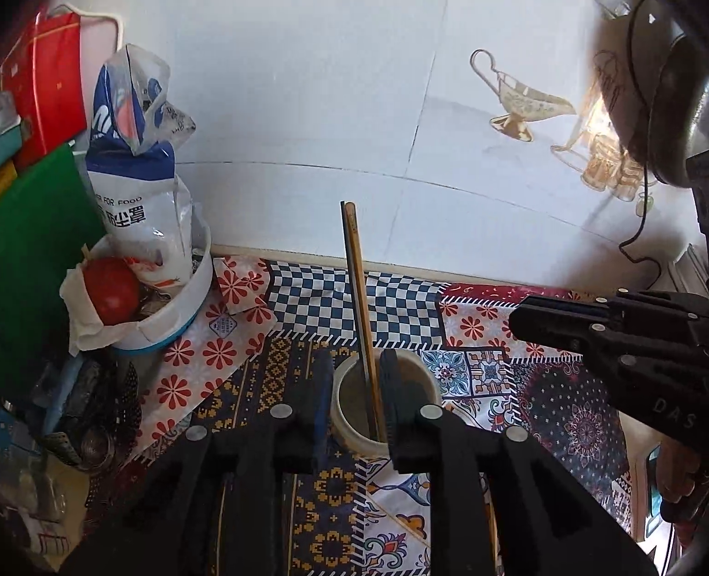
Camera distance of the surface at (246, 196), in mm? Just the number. 307
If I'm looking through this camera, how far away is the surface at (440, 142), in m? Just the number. 0.248
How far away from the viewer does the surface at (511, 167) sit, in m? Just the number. 0.257
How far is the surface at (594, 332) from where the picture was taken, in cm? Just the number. 8.4
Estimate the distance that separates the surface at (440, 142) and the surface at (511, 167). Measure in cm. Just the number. 8.8
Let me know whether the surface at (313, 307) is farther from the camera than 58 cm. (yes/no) No.
